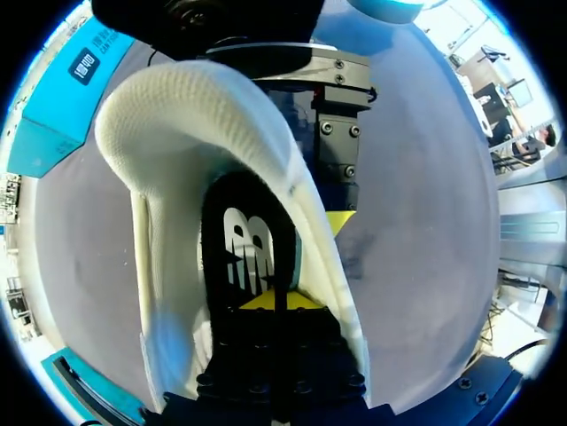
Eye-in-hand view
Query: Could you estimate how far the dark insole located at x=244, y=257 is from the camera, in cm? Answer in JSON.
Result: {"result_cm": 10.2}
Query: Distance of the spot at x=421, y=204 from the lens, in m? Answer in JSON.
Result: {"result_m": 0.142}
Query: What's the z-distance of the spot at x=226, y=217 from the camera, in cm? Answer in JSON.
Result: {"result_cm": 9.7}
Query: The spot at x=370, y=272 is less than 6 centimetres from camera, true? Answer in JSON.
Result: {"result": false}
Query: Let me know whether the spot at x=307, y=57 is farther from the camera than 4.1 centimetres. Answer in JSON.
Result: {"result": true}
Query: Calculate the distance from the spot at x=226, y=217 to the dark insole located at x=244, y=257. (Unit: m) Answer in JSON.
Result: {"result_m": 0.024}
